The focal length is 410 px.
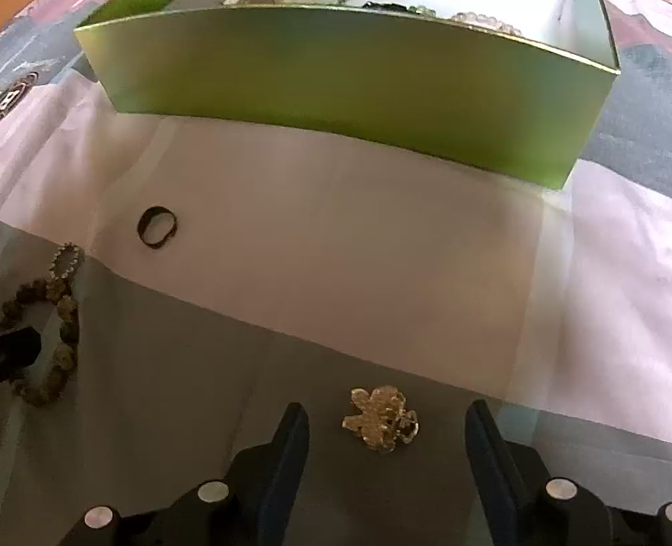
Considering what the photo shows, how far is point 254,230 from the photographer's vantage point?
175mm

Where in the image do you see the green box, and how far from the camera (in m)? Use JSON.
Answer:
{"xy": [356, 73], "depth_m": 0.158}

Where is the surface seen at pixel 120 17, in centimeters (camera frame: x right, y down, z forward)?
(-14.3, -16.5, 20.1)

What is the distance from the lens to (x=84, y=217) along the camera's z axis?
193 mm

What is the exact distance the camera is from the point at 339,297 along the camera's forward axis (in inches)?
6.14

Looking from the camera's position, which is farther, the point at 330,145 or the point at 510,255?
the point at 330,145

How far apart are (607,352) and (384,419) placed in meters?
0.09

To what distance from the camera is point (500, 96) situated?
0.462 ft

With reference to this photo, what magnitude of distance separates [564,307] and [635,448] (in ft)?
0.21

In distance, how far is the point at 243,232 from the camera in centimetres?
17.5

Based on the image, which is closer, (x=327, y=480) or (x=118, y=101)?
(x=327, y=480)

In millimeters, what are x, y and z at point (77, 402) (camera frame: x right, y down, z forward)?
(-113, 52, 146)

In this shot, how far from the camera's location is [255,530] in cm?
6.4

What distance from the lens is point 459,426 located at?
0.422ft

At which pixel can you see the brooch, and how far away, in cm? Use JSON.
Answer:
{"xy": [381, 418], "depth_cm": 12.4}

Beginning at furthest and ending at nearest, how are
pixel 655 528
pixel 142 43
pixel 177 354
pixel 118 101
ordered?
pixel 118 101 → pixel 142 43 → pixel 177 354 → pixel 655 528

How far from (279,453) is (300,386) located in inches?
2.16

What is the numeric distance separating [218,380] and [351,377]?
5.0 centimetres

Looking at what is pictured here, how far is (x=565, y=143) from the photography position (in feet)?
0.48
